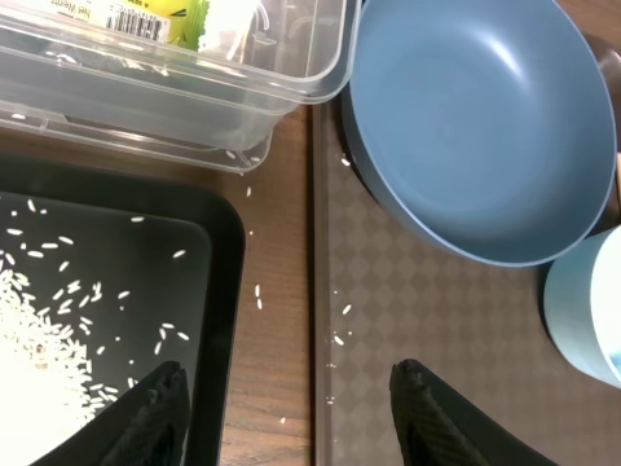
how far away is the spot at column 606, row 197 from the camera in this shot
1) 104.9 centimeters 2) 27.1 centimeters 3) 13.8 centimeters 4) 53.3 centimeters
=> 2)
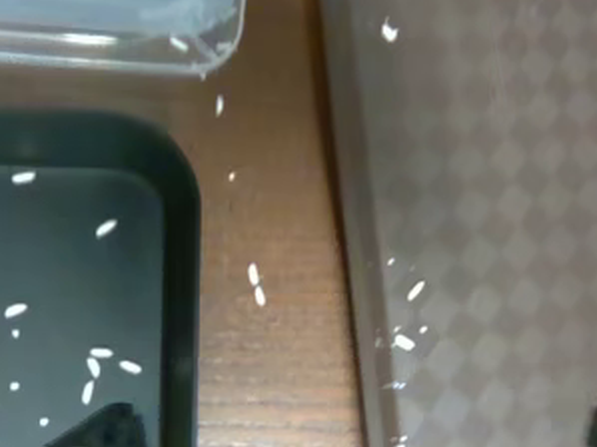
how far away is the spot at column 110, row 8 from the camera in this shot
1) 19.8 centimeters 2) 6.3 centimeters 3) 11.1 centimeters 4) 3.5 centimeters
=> 1)
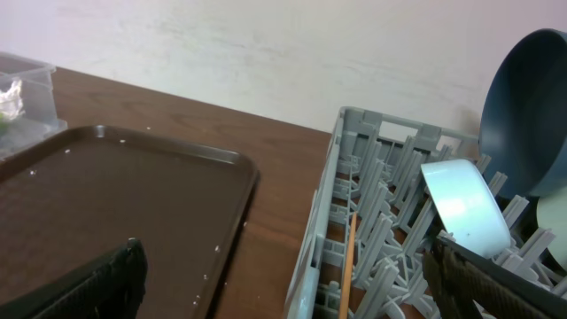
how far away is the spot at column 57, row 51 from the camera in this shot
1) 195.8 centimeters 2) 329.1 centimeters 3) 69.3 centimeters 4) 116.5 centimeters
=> 3)
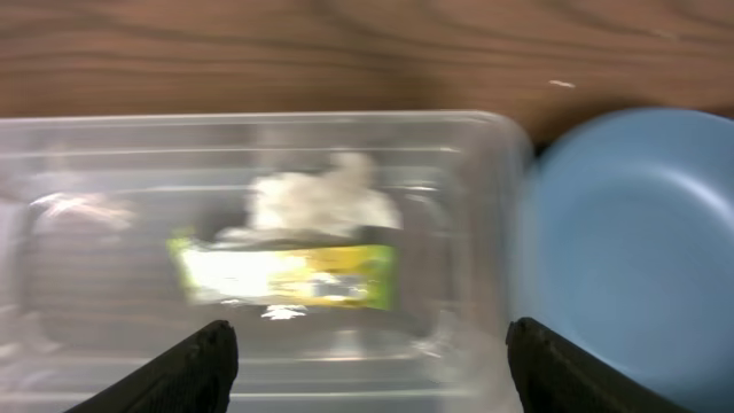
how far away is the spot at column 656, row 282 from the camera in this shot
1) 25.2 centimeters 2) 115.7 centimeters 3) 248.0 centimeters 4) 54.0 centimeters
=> 1)
